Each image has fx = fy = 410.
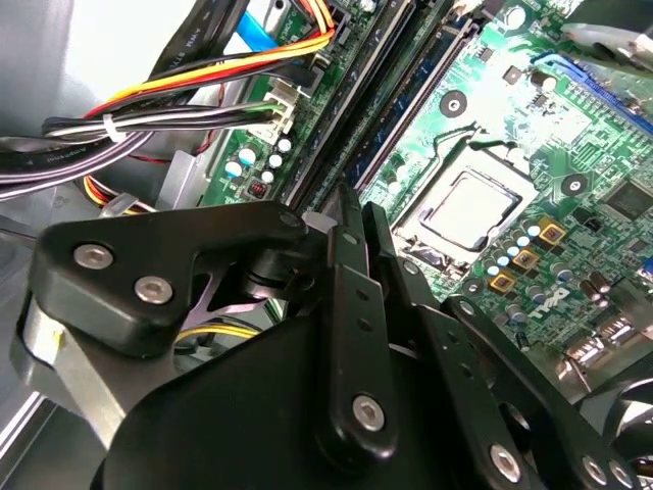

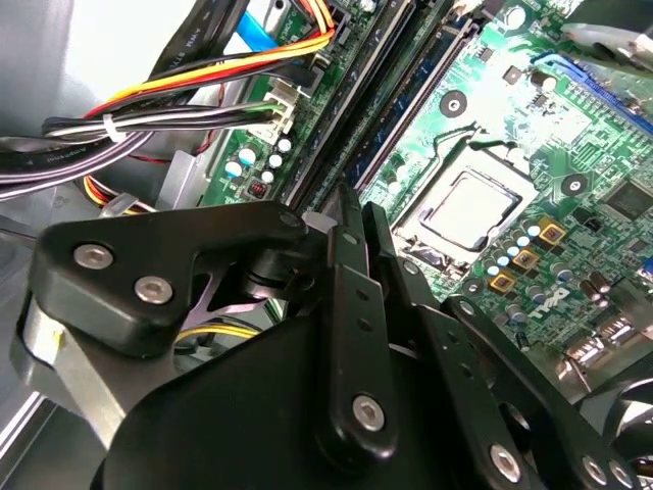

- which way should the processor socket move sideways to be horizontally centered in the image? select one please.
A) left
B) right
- A)
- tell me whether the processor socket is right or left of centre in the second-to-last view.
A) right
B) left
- A)
